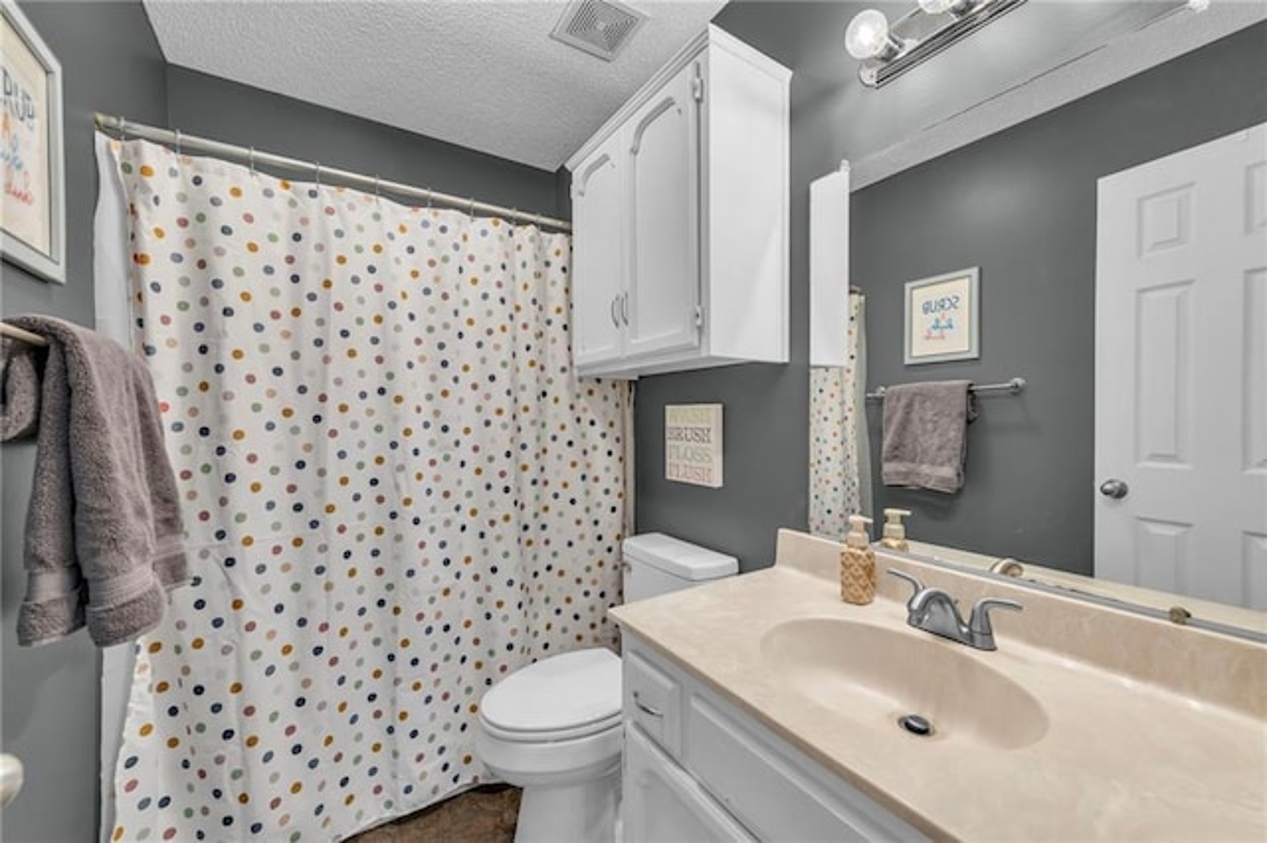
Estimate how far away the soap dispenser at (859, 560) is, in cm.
106.7
